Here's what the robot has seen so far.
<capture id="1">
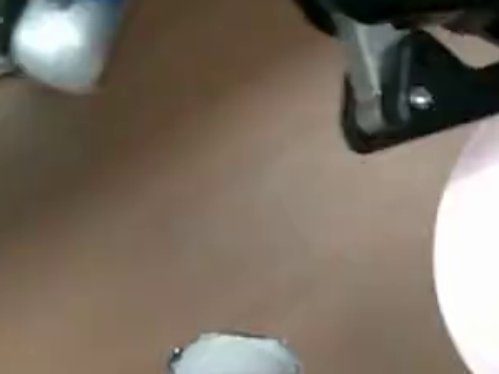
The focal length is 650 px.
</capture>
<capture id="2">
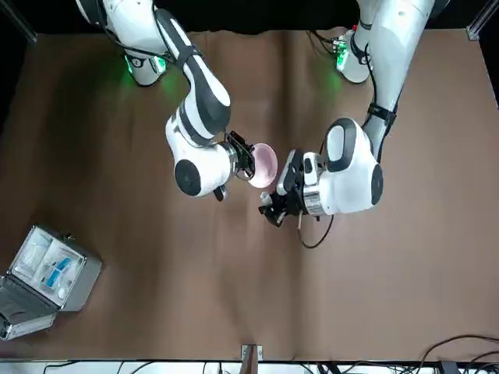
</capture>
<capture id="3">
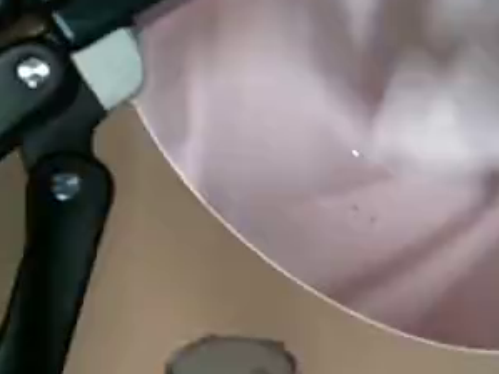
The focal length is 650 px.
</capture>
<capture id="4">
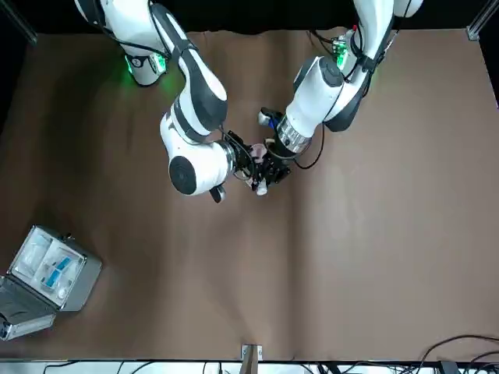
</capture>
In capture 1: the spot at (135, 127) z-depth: 0.642 m
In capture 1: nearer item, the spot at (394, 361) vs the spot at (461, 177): the spot at (461, 177)
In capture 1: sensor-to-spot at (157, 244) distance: 0.545 m
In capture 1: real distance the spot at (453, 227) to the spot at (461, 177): 0.020 m
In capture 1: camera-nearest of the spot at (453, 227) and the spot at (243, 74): the spot at (453, 227)
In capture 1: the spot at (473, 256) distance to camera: 0.255 m
